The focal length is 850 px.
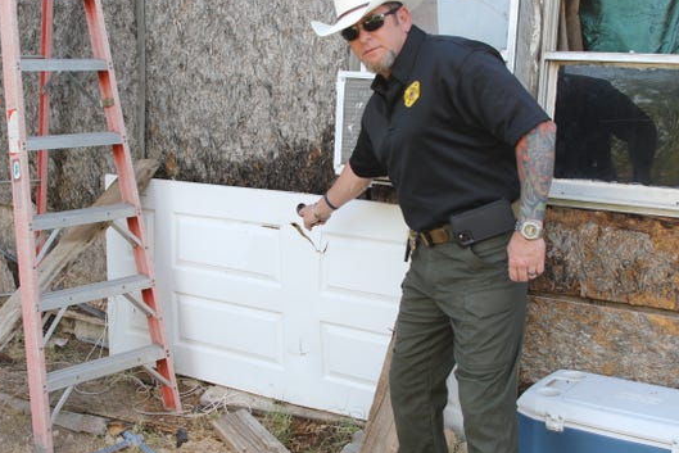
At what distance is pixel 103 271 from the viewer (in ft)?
16.4

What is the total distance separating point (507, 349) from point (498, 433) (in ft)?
0.91

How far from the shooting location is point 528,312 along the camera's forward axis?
11.4 ft

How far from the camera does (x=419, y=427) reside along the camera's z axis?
311 cm

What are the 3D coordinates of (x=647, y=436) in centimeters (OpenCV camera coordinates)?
(98, 67, 273)

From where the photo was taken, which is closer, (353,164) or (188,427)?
(353,164)

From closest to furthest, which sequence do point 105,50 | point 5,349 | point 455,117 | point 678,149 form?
point 455,117 → point 678,149 → point 105,50 → point 5,349

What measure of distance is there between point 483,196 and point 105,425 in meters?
2.27

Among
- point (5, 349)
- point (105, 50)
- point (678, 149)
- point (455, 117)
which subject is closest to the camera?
point (455, 117)

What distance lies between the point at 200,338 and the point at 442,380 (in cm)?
177

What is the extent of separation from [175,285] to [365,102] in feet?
5.23

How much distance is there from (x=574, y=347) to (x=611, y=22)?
1.29 m

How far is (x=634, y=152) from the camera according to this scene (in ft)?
10.8

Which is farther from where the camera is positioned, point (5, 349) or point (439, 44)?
point (5, 349)

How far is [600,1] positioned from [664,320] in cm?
126

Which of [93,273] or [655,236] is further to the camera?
[93,273]

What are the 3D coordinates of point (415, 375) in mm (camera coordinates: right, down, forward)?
(273, 537, 3080)

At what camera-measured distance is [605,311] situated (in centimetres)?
334

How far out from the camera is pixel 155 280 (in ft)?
14.2

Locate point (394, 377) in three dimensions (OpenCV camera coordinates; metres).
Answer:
(0.20, 0.55, 3.13)

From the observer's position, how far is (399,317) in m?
3.14

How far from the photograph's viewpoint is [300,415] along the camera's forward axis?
4148 millimetres

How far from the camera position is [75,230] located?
14.3ft
